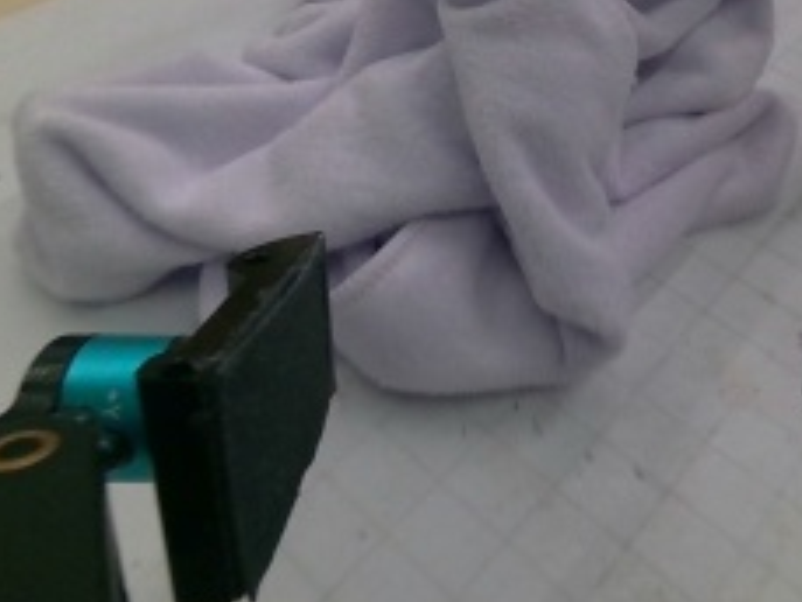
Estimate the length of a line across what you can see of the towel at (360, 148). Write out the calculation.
Actual size ≈ 24.9 cm
Opposite edges: (23, 178), (787, 112)
Size in the image = sqrt((787 - 23)^2 + (178 - 112)^2) = 767 px
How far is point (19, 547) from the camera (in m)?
0.05
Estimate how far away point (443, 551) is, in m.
0.19
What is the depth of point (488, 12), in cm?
19.6
